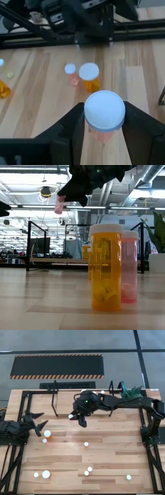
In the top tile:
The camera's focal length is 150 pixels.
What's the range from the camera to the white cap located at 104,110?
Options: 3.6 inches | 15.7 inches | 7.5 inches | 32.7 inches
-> 3.6 inches
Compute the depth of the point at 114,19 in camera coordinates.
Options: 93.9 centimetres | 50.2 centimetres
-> 50.2 centimetres
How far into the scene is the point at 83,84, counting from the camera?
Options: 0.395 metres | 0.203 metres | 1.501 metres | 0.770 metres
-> 0.395 metres
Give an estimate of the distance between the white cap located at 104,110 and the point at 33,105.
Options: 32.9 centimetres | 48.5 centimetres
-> 32.9 centimetres
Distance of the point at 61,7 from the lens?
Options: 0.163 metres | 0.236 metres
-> 0.236 metres
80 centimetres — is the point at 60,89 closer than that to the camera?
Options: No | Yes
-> Yes
